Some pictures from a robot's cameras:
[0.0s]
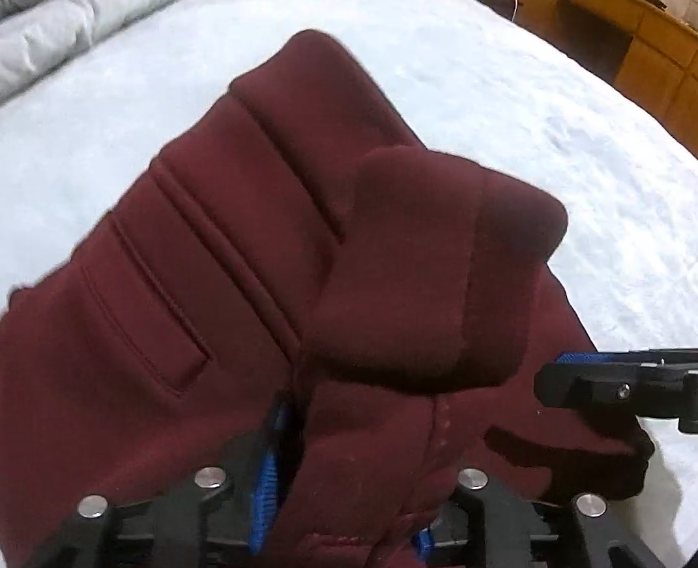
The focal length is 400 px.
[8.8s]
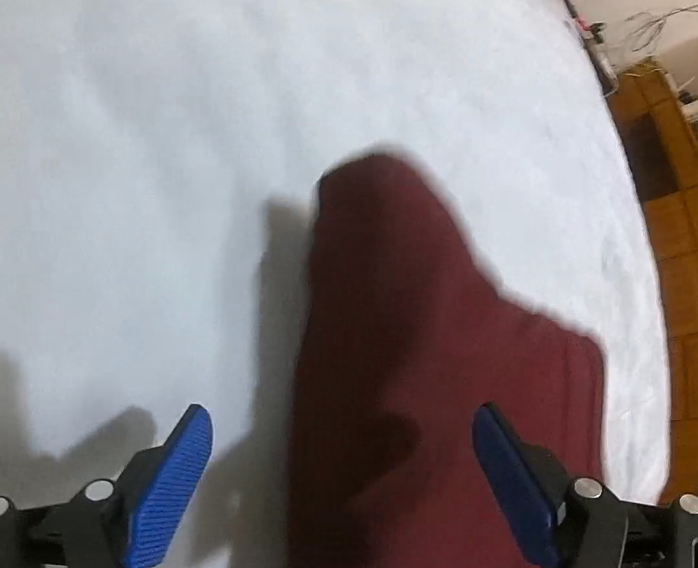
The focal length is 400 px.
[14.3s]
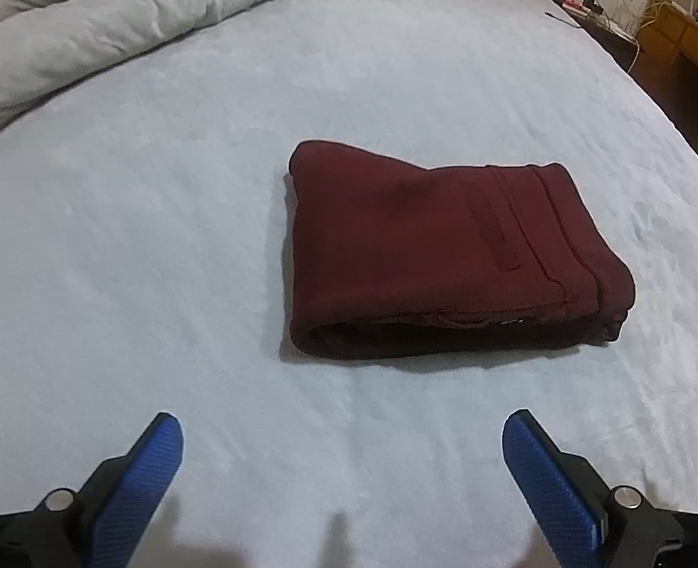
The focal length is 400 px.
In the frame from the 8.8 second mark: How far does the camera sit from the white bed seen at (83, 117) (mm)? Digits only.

146

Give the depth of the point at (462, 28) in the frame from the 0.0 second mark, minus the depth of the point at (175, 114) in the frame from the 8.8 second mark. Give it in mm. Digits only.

534

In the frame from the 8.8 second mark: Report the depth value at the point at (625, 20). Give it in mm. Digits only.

1314

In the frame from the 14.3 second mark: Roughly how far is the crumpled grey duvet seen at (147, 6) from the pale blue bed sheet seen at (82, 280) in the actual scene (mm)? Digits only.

515

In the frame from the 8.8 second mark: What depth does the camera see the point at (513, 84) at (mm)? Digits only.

481

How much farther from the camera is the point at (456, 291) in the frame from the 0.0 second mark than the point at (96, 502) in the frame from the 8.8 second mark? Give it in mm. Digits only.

31

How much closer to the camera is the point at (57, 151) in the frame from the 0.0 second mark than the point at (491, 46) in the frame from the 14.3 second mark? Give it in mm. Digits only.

365

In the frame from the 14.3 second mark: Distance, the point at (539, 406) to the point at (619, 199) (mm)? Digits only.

344

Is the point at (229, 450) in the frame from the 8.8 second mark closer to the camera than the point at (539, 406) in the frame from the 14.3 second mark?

yes

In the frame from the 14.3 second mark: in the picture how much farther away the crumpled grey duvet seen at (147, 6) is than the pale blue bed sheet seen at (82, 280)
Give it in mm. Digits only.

198

